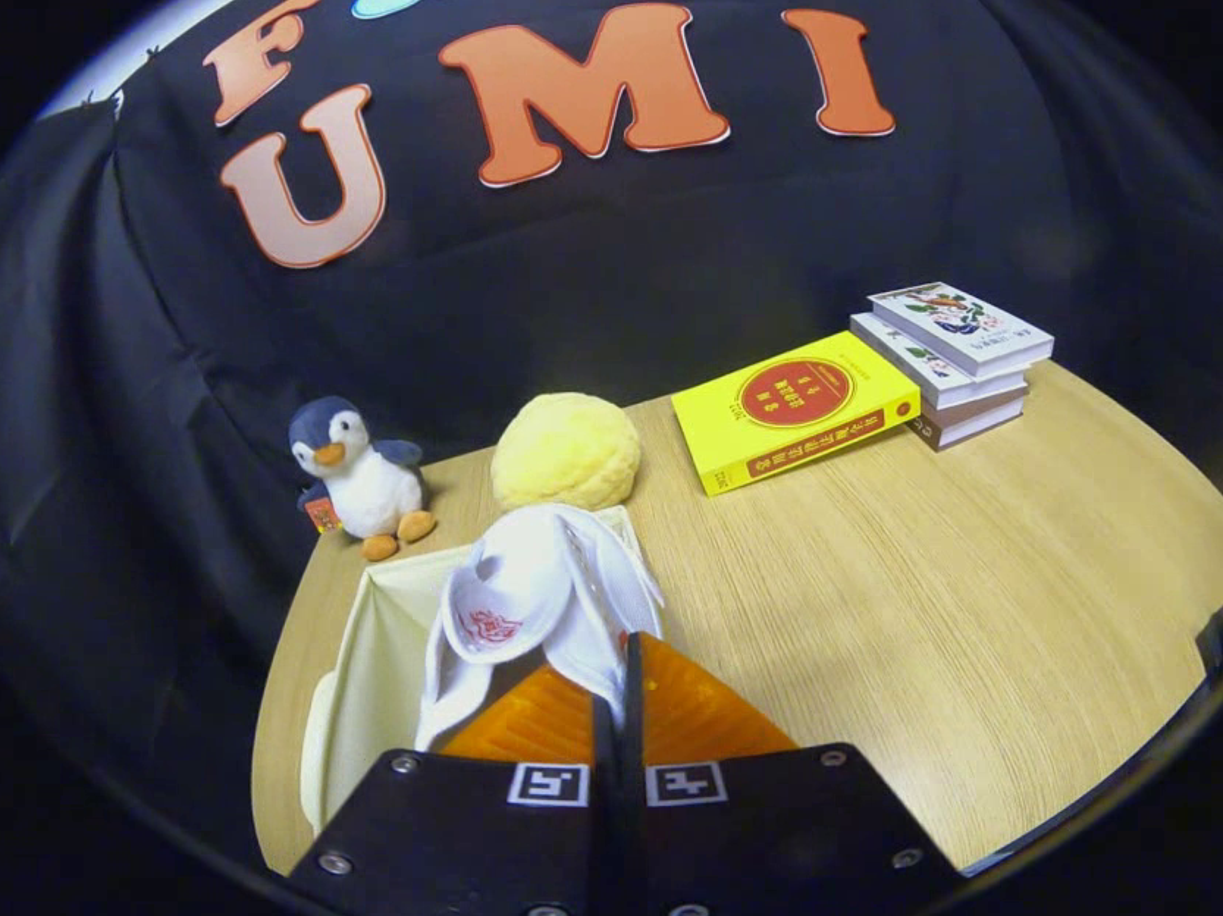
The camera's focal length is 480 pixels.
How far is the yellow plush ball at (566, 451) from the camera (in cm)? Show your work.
Actual size: about 15.2 cm
Opposite edges: (495, 451), (642, 451)
Size in the image = 642 - 495 = 147 px
Distance from the camera = focal length * actual size / size in the image = 480 * 15.2 / 147 = 49.6 cm
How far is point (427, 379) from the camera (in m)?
0.76
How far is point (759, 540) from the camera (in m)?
0.43
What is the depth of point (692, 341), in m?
0.73
